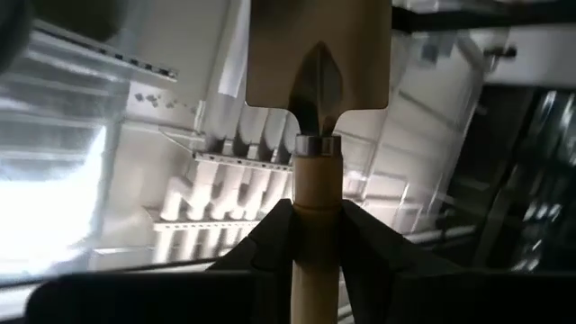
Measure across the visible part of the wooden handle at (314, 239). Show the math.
True size ~ 1.2 cm
Edges: (297, 239), (336, 240)
Size in pixels = sqrt((336 - 297)**2 + (240 - 239)**2) = 39 px
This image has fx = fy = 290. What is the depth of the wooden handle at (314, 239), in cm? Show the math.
Distance = focal length * true size / size in pixels = 290 * 1.2 / 39 = 8.9 cm
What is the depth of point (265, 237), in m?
0.074
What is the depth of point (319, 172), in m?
0.094
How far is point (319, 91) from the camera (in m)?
0.095
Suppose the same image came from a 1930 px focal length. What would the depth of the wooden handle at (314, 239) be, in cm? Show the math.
Distance = focal length * true size / size in pixels = 1930 * 1.2 / 39 = 59.4 cm
